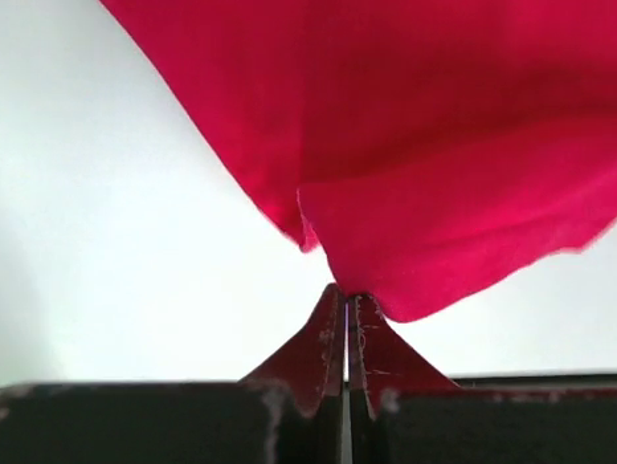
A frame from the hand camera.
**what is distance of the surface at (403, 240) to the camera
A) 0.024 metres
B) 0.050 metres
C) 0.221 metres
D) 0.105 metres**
C) 0.221 metres

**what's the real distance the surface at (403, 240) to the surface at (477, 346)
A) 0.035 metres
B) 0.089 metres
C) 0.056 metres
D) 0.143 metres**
D) 0.143 metres

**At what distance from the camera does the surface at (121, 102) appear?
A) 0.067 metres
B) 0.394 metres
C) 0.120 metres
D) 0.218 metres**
D) 0.218 metres

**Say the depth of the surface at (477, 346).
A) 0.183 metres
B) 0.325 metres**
B) 0.325 metres

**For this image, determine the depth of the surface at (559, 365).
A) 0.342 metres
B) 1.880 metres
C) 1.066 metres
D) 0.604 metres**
A) 0.342 metres

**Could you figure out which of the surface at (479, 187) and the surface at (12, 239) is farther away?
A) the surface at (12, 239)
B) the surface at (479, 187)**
A) the surface at (12, 239)

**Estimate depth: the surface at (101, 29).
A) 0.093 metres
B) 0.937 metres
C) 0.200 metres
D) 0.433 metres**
C) 0.200 metres

